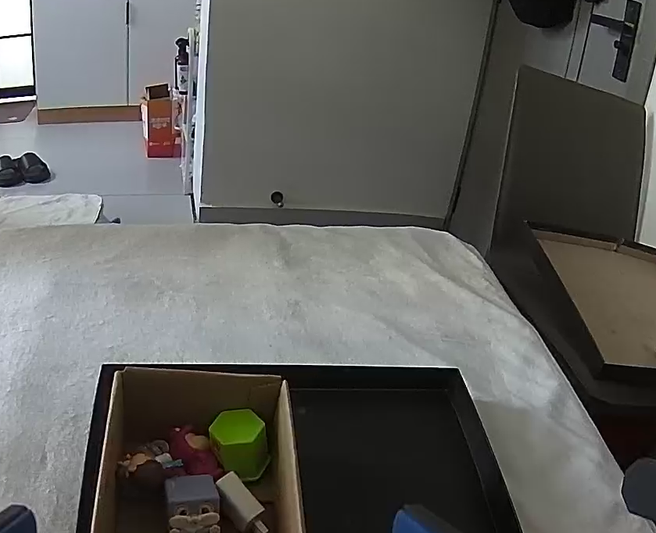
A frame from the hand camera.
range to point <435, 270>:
934 millimetres
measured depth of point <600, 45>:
1280 millimetres
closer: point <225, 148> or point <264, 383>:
point <264, 383>
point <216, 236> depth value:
937 millimetres
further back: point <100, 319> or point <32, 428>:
point <100, 319>
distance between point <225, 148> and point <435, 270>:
1095 millimetres
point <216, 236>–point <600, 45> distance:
1077 millimetres
